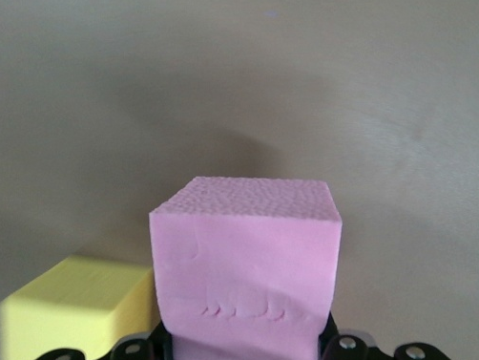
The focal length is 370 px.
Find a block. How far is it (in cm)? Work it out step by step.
Location: (246, 247)
Opposite edges: (156, 283), (333, 289)
Span in the image = sqrt((333 - 156)**2 + (289 - 283)**2) = 177 px
Physical span ~ 5.7 cm
Distance from the camera = focal length * physical span / span in the image = 370 * 5.7 / 177 = 11.9 cm
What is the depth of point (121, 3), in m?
0.226
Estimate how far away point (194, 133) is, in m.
0.239
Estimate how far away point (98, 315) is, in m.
0.207
